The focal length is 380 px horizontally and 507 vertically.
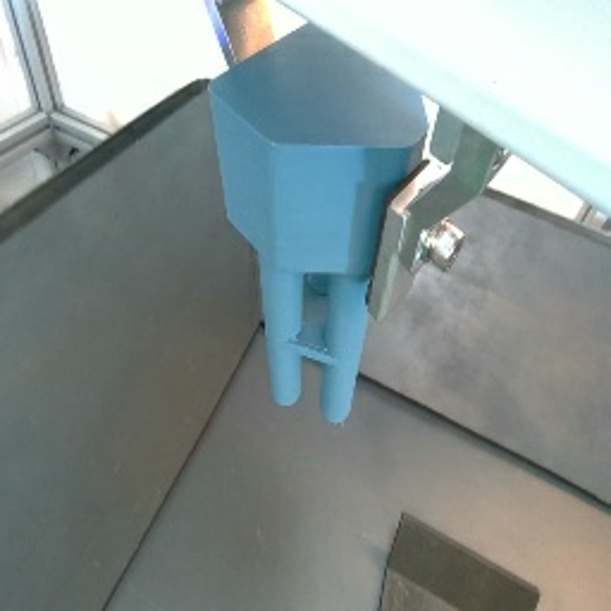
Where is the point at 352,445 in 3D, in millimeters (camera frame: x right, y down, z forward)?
(58, 112, 406)

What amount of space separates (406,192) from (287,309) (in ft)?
0.285

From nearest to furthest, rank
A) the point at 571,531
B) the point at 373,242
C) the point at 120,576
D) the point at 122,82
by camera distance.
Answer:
the point at 373,242
the point at 120,576
the point at 571,531
the point at 122,82

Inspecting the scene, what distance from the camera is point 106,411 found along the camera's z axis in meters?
0.316

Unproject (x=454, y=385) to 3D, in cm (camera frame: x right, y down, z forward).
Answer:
(17.9, 6.6, 42.7)

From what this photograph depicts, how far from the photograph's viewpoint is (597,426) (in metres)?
0.394

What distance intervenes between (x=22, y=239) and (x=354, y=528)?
342mm

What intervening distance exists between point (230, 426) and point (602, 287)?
407 millimetres

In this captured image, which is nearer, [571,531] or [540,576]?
[540,576]

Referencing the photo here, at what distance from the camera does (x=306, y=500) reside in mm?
368

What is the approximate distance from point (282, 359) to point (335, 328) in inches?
1.59

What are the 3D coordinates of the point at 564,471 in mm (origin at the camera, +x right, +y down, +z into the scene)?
(289, 133, 402)

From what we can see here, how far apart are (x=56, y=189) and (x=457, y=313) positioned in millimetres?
414

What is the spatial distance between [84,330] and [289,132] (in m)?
0.263

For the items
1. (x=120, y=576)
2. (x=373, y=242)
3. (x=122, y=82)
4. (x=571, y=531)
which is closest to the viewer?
(x=373, y=242)

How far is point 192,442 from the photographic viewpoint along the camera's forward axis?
37.5cm

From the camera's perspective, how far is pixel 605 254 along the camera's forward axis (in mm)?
384

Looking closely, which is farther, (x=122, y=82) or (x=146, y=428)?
(x=122, y=82)

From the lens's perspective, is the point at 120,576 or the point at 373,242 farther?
the point at 120,576

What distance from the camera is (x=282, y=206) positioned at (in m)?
0.139

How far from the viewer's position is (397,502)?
377mm

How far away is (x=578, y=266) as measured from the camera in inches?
15.40

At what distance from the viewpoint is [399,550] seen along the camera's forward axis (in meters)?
0.333
